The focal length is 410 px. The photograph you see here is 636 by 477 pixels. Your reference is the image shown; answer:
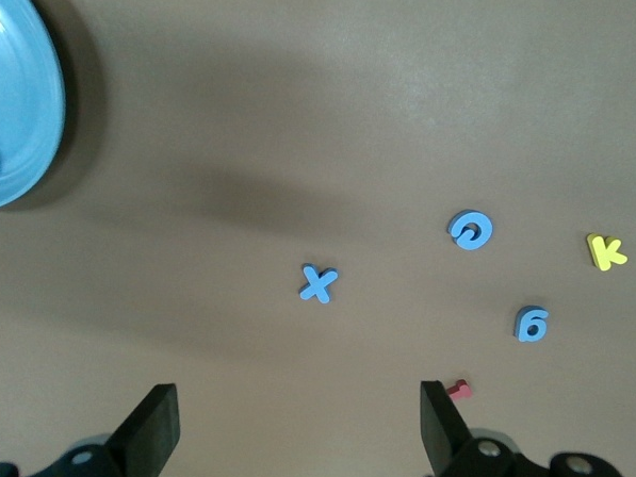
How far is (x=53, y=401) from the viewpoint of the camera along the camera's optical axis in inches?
16.24

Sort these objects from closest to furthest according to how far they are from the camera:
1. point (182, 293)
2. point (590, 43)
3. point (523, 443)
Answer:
point (590, 43) < point (182, 293) < point (523, 443)

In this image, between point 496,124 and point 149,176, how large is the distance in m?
0.269

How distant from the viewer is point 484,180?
318mm

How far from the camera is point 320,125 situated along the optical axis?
0.307 meters

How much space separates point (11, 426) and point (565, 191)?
1.864 feet

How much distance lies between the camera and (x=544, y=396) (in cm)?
39.1

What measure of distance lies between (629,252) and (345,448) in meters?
0.321

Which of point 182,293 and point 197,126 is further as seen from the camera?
point 182,293

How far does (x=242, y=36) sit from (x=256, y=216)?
0.434ft

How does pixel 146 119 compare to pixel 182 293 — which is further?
pixel 182 293

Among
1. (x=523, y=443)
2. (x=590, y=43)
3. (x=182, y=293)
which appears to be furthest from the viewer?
(x=523, y=443)

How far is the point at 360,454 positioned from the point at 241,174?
1.018 ft

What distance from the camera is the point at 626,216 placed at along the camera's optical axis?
324 mm

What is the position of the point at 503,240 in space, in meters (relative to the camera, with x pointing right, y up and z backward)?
(0.153, -0.001, -0.335)

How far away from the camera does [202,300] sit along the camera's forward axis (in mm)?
364

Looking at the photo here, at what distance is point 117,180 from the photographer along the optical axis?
328 millimetres

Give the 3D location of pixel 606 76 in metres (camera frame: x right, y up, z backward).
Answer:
(0.207, 0.116, -0.288)

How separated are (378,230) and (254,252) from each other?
105 mm

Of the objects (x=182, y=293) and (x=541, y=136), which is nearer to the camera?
(x=541, y=136)

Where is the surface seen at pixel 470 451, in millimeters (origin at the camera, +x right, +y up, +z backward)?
(39, -54, -103)

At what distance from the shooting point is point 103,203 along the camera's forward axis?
336 mm

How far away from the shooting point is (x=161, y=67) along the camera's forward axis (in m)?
0.297
